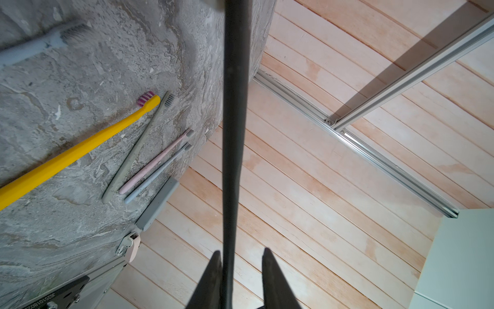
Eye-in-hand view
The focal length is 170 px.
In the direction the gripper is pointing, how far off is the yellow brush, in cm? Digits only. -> 9.0
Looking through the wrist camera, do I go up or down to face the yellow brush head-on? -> up
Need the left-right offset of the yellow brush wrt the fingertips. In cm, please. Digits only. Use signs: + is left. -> 15.6
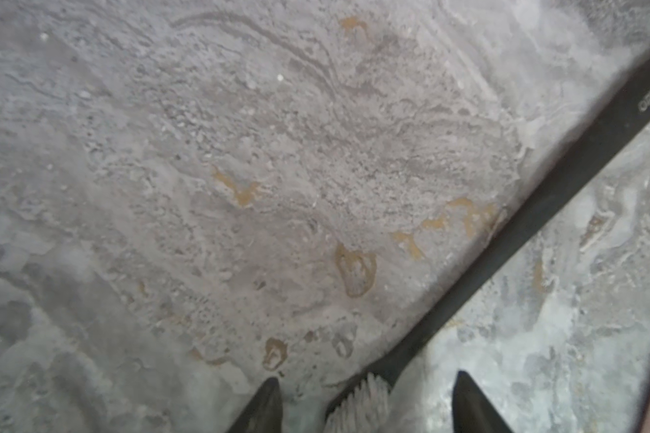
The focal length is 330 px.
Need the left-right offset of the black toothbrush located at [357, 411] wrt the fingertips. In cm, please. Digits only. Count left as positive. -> 0.3
